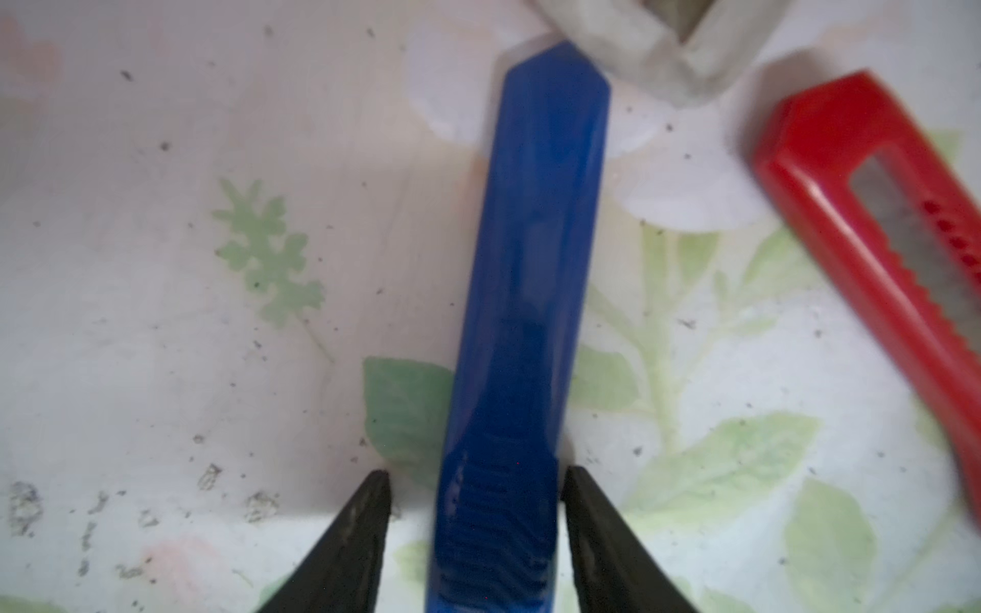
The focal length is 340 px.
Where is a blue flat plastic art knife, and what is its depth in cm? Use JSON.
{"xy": [525, 297], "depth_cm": 7.7}
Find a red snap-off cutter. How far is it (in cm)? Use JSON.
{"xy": [860, 212], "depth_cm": 6.9}
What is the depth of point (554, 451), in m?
0.084
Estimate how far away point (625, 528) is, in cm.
7.1
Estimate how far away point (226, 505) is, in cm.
9.9
